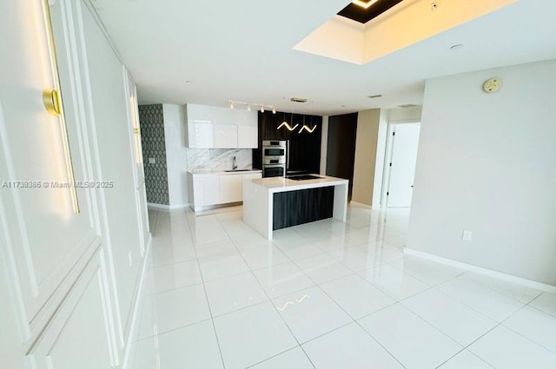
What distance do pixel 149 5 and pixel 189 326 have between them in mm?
2455

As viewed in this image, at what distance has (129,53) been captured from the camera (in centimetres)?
222

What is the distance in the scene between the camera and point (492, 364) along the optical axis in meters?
1.63

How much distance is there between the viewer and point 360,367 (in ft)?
5.19

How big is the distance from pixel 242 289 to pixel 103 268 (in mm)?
1429

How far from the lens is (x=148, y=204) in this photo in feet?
18.2

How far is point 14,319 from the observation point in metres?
0.59

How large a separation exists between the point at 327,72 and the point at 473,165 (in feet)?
6.96

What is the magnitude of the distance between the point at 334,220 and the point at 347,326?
2881 mm

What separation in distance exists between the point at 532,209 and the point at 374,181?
3052 mm

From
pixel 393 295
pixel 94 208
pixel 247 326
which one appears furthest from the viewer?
pixel 393 295

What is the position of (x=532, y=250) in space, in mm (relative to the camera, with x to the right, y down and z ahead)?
(2861, 741, 2492)

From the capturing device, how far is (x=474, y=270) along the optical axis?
2828mm

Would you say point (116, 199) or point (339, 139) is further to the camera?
point (339, 139)

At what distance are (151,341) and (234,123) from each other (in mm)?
4692

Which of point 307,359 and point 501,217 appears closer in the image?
point 307,359

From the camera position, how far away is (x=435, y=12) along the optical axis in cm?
178

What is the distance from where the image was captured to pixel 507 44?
6.41ft

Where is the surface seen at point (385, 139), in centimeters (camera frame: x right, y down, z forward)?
(258, -109, 534)

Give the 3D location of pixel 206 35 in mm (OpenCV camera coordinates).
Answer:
(-593, -1237, 1839)

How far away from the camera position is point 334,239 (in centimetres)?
375

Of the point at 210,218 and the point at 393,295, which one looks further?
the point at 210,218

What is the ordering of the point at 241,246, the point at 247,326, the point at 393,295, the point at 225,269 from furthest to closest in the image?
the point at 241,246 → the point at 225,269 → the point at 393,295 → the point at 247,326
